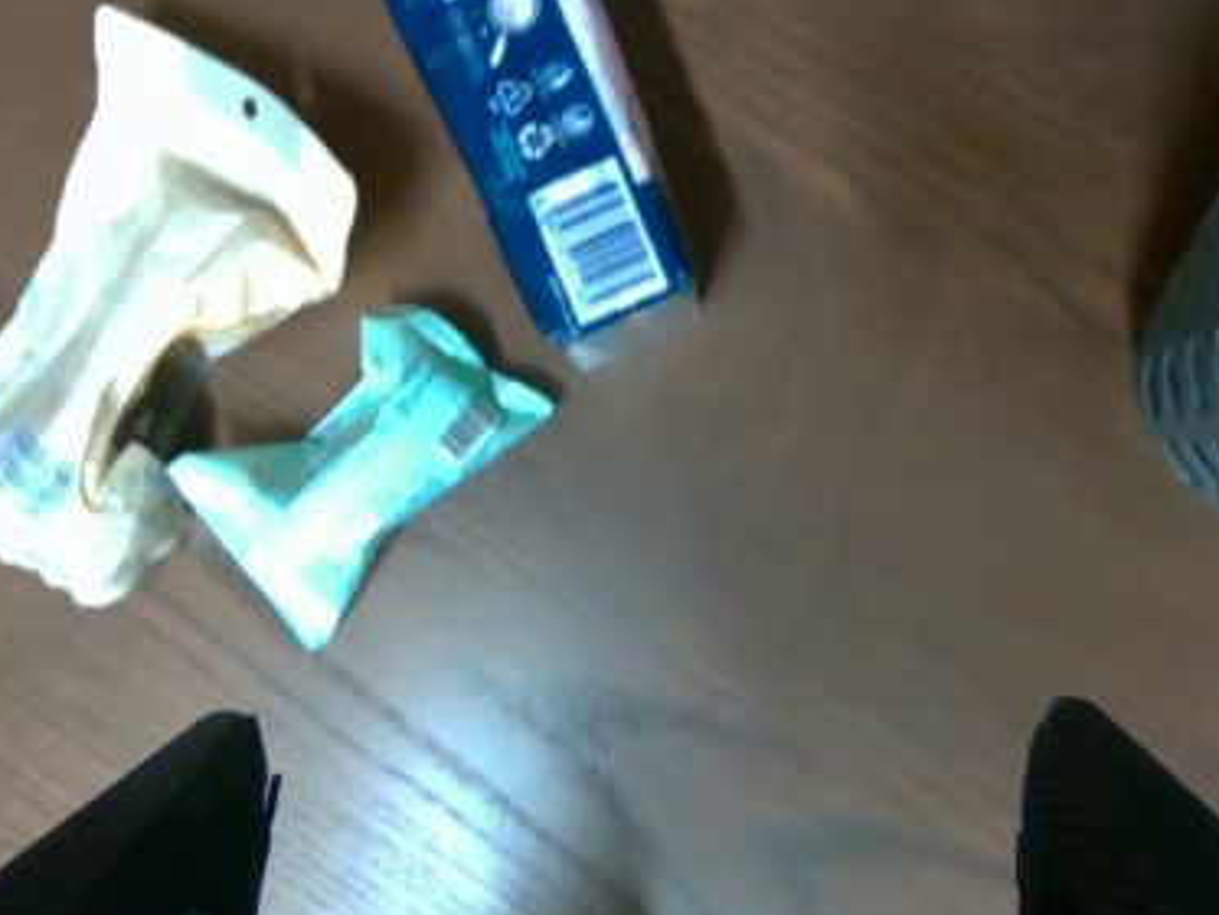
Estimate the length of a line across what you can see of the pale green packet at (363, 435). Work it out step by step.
Physical span: about 11.6 cm
Edge pixels: (239, 562), (462, 336)
Span in the image = sqrt((462 - 239)^2 + (562 - 336)^2) = 317 px
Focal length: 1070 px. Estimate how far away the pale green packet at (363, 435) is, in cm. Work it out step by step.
Distance from the camera = focal length * physical span / span in the image = 1070 * 11.6 / 317 = 39.2 cm
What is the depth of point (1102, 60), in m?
0.389
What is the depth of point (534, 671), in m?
0.405
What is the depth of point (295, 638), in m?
0.420
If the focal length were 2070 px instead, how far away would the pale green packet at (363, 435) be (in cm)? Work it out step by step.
Distance from the camera = focal length * physical span / span in the image = 2070 * 11.6 / 317 = 75.7 cm
